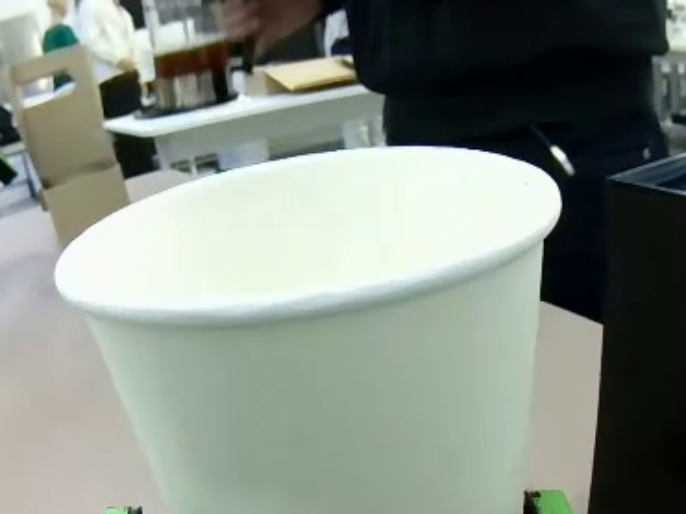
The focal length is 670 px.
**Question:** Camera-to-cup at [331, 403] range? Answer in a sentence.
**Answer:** The range from the camera to the cup at [331, 403] is 8.1 cm.

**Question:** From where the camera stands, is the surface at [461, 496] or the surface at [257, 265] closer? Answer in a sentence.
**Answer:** Of the surface at [461, 496] and the surface at [257, 265], the shallower in depth is the surface at [461, 496].

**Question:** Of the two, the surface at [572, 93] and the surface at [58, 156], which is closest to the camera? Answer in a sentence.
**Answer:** Of the surface at [572, 93] and the surface at [58, 156], the lower depth value goes to the surface at [572, 93].

